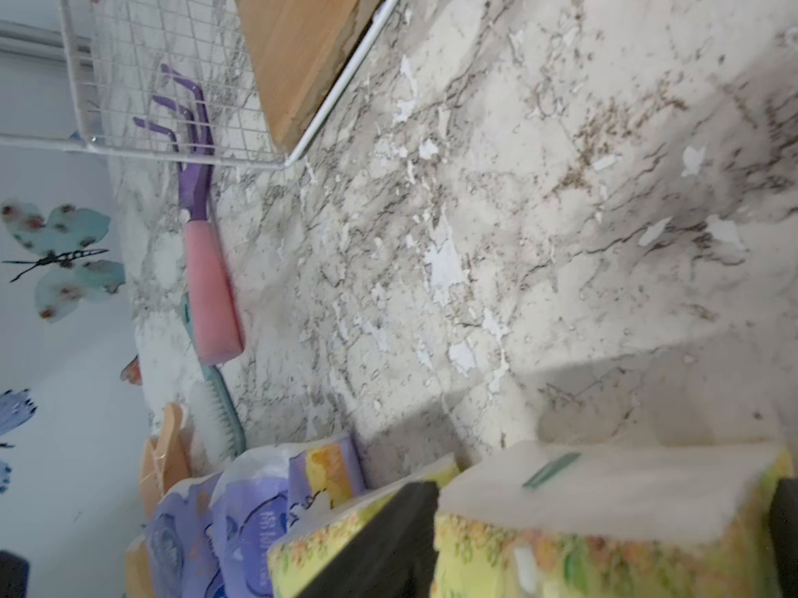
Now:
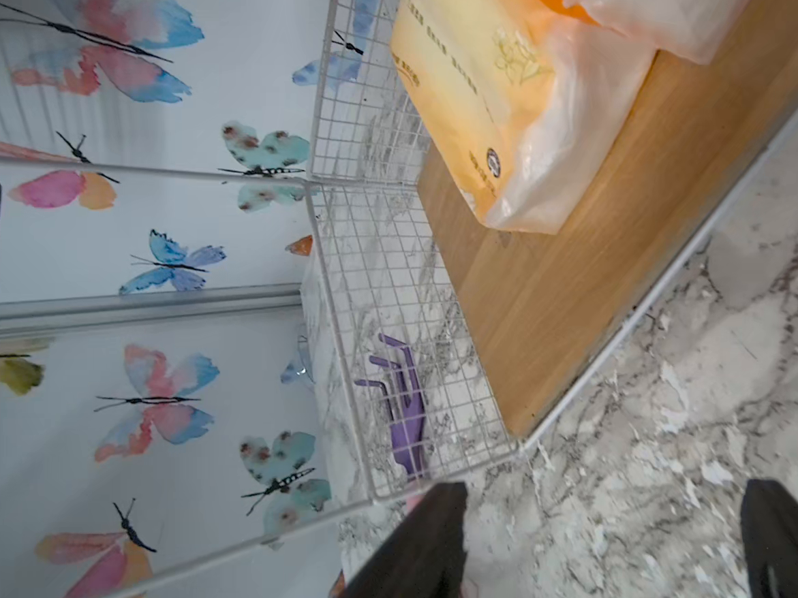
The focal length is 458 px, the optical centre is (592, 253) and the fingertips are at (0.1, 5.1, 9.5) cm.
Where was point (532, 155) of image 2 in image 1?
out of view
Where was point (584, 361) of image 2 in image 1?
[339, 59]
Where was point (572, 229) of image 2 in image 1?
out of view
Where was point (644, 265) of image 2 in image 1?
out of view
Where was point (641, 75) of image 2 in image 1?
out of view
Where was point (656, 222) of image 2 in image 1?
out of view
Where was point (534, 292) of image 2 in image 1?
out of view
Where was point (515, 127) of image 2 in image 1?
out of view
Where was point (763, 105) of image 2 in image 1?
out of view
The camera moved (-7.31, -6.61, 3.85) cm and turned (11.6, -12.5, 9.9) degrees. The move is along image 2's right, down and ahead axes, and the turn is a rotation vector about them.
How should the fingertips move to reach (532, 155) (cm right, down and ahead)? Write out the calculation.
Match in image 1: out of view, so can't triangulate
Estimated depth ≈ 15.6 cm
Right of the camera ≈ -2.0 cm
Down from the camera ≈ -3.1 cm
Offset = (right, down, depth) - fingertips = (-2.0, -3.1, 15.6) - (0.1, 5.1, 9.5) = (-2.1, -8.2, 6.1) cm
Between the fingers? no
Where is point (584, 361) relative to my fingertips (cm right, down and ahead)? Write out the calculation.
Match in image 1: (339, 59)
Lens distortion: small, but non-square pixels can throw off triangulation
Estimated depth ≈ 20.5 cm
Right of the camera ≈ -0.4 cm
Down from the camera ≈ 4.5 cm
Offset = (right, down, depth) - fingertips = (-0.4, 4.5, 20.5) - (0.1, 5.1, 9.5) = (-0.5, -0.6, 11.0) cm
Between the fingers? no
